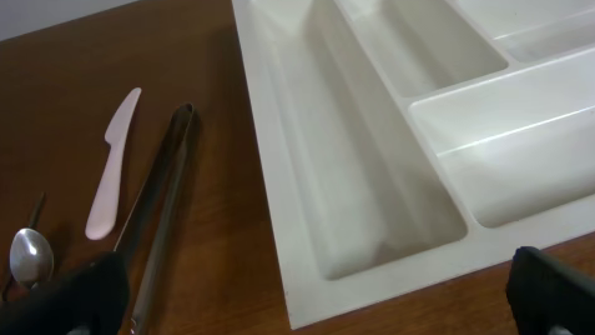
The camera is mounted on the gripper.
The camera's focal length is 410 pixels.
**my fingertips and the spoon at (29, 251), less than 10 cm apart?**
no

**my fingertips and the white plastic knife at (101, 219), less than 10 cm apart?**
no

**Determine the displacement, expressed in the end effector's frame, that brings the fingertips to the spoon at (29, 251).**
18.9 cm to the left, 11.5 cm down, 12.7 cm forward

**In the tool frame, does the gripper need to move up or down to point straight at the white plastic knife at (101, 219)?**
down

